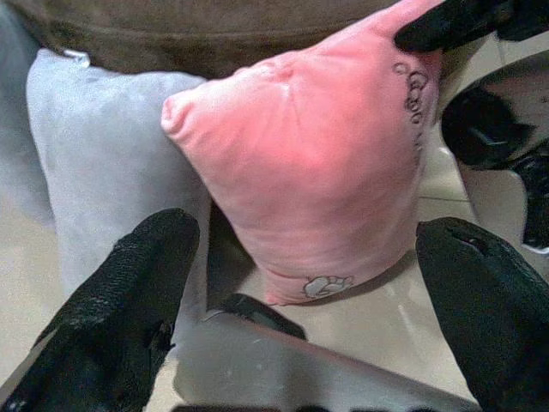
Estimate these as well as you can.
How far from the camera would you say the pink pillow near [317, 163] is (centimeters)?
33.4
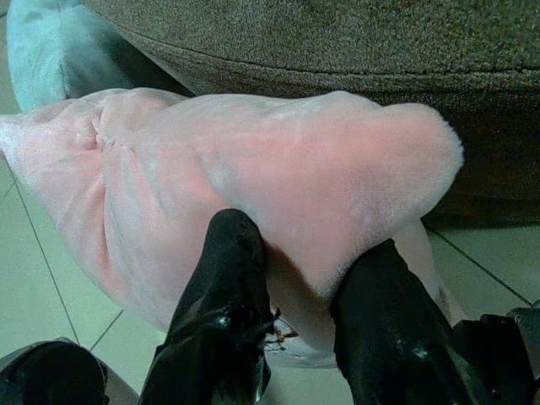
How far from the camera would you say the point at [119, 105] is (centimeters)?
18.2
